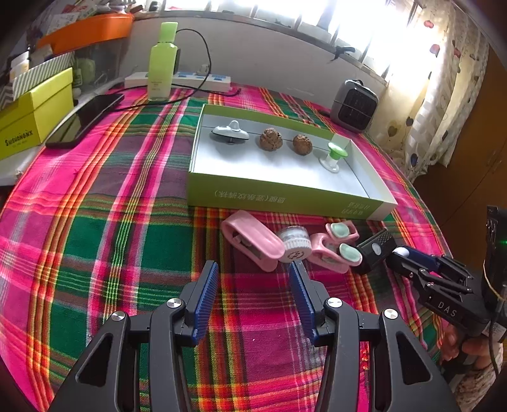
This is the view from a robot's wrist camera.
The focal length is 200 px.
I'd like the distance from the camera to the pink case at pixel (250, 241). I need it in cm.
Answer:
12.7 centimeters.
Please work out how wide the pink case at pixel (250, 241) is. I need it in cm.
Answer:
2.6 centimeters.
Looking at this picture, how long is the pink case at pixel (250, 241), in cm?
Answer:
4.5 centimeters.
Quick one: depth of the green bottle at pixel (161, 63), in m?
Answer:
0.226 meters.
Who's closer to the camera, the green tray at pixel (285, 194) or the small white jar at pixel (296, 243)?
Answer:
The small white jar.
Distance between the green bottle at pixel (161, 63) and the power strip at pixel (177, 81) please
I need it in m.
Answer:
0.108 meters.
